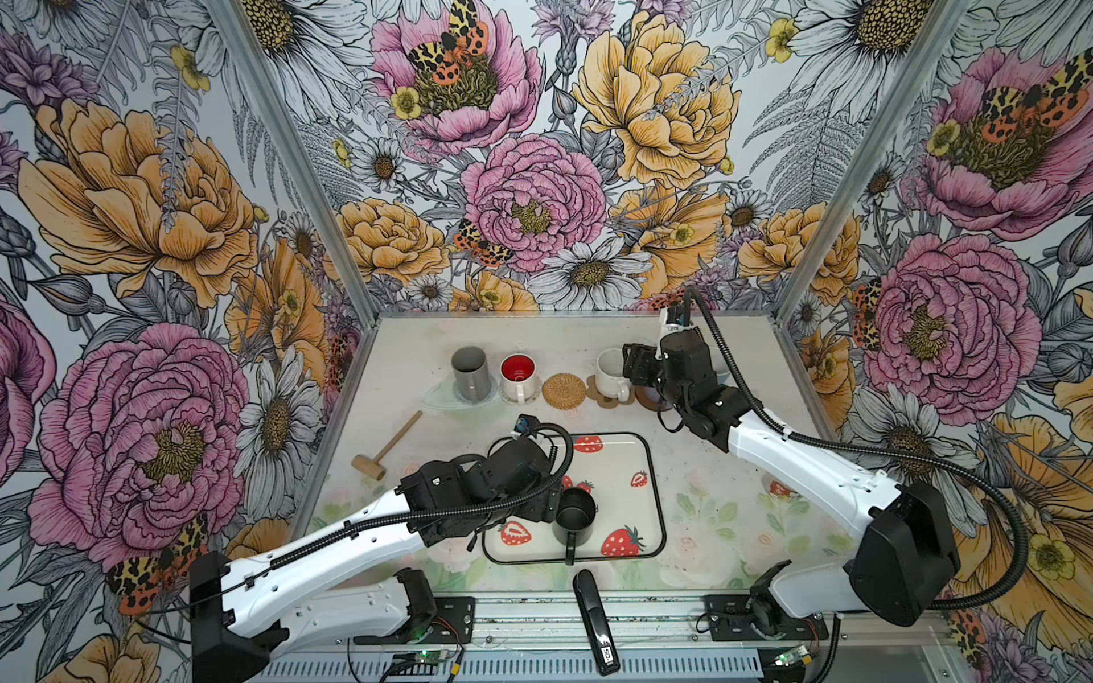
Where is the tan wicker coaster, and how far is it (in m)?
(565, 391), 1.071 m
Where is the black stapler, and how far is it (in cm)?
(603, 644), 69.5 cm
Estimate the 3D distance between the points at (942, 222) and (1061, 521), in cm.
49.3
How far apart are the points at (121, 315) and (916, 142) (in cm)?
132.4
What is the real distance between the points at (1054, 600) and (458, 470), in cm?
82.4
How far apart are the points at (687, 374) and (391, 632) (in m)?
0.57
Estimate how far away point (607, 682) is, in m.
0.70
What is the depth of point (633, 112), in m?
0.88
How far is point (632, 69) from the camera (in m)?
0.83
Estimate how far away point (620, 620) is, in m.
0.77
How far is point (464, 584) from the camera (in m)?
0.80
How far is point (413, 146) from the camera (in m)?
0.93
